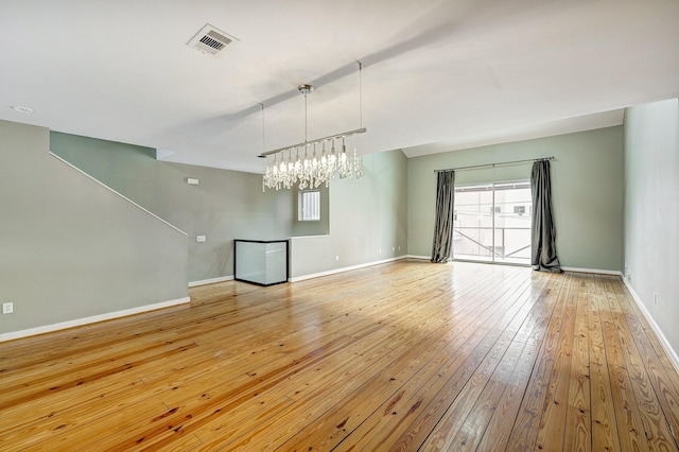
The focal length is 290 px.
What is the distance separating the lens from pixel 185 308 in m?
4.46

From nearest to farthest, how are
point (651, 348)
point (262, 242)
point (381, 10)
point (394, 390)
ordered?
point (381, 10), point (394, 390), point (651, 348), point (262, 242)

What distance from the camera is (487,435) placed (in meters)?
1.74

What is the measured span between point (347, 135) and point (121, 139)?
358 cm

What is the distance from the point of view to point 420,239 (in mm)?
9516

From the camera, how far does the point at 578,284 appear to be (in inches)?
225

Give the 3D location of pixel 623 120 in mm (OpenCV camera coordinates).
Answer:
(6106, -2271, 6289)

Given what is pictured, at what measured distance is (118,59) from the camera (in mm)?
2227

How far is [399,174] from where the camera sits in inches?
371

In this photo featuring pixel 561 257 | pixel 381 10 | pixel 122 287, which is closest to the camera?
pixel 381 10

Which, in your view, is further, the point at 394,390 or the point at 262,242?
the point at 262,242

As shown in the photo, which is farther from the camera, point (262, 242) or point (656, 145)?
point (262, 242)

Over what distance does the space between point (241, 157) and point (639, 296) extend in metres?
6.78

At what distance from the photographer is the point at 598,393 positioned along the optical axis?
2.17 meters

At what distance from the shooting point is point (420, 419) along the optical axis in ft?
6.20

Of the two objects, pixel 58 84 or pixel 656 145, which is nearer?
pixel 58 84

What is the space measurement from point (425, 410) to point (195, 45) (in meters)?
2.98

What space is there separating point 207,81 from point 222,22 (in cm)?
87

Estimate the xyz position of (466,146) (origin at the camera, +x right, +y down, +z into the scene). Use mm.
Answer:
(3693, -2303, 8516)

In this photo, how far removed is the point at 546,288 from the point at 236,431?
587 centimetres

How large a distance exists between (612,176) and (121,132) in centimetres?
943

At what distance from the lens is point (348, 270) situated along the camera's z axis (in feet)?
24.6

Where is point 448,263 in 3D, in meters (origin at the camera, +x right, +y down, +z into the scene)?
(3.19, 1.10, 8.57)
